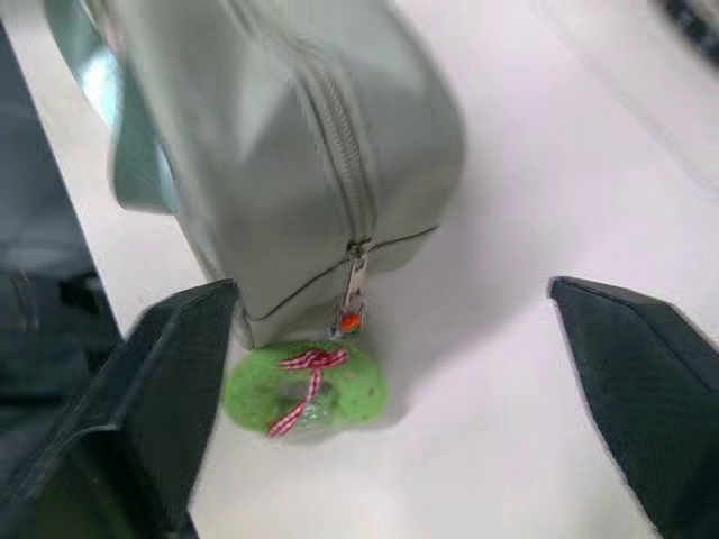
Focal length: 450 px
Q: Say the depth of the zipper slider at (x=356, y=263). (in inches)
A: approx. 6.6 inches
Q: Can you measure the red-and-white bow at (x=316, y=359) to the zipper slider at (x=356, y=263) in inches?
A: approx. 2.3 inches
Q: How much distance separates the camera from the red-and-white bow at (x=316, y=359) in inches?
A: approx. 8.0 inches
Q: Compared to the surface at (x=118, y=410), how much farther from the lens is the surface at (x=365, y=200) in inches?
A: approx. 3.4 inches
